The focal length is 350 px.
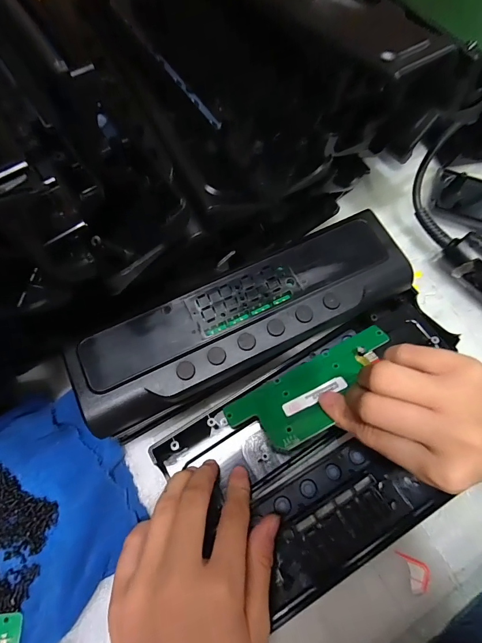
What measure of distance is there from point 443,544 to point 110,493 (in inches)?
9.33

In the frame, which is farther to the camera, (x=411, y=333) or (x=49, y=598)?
(x=411, y=333)

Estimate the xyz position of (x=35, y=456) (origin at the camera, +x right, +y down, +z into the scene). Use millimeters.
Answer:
(-152, 100, 257)

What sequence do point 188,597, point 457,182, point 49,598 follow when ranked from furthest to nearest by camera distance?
point 457,182
point 49,598
point 188,597

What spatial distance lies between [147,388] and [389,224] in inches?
10.70

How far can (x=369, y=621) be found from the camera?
22.8 cm

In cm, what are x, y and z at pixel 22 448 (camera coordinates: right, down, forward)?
(-16.3, 9.5, 25.8)

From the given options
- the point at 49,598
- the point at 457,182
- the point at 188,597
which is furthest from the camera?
the point at 457,182

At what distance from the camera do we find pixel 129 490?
251 millimetres

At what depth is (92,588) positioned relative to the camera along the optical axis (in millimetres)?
225

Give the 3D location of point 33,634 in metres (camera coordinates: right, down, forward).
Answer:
(-0.130, 0.196, 0.217)

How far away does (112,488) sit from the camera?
248mm

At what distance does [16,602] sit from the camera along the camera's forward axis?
0.224 meters

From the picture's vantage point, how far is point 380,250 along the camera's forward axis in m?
0.255

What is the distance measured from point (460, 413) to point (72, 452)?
0.828 ft

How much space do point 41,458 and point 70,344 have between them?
96 mm

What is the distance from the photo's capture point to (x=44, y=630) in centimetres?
21.8

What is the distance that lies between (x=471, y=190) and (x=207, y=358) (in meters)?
0.316

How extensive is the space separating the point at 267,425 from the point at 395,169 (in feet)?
0.978

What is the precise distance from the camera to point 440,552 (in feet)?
0.792

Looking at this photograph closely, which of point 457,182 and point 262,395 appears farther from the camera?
point 457,182

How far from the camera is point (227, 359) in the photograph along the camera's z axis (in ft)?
0.742

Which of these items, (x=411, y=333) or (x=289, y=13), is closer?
(x=289, y=13)
